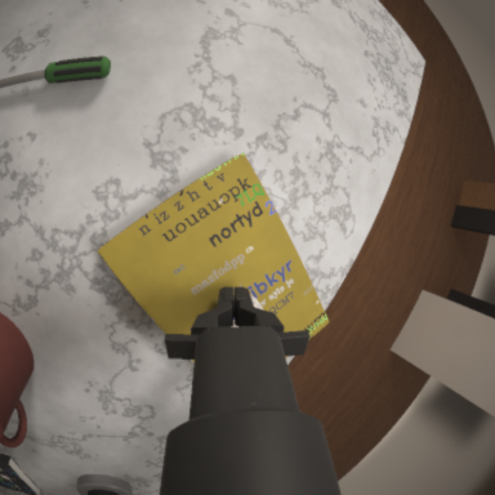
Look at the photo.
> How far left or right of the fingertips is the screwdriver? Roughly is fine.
13 cm to the left
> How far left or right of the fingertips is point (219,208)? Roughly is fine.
1 cm to the left
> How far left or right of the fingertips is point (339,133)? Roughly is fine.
11 cm to the right
